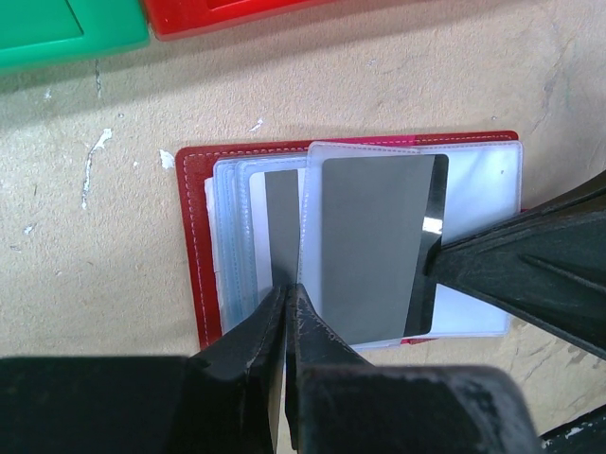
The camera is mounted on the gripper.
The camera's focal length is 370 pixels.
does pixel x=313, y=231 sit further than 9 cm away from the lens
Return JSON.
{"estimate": true}
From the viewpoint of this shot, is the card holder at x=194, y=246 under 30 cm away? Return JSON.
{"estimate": true}
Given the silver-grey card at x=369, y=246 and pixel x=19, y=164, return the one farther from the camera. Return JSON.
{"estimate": "silver-grey card at x=369, y=246"}
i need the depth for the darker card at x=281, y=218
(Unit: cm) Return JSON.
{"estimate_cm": 14.3}
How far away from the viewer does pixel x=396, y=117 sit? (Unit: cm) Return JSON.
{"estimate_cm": 16.3}
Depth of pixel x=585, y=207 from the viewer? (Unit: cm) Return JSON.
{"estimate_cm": 13.5}
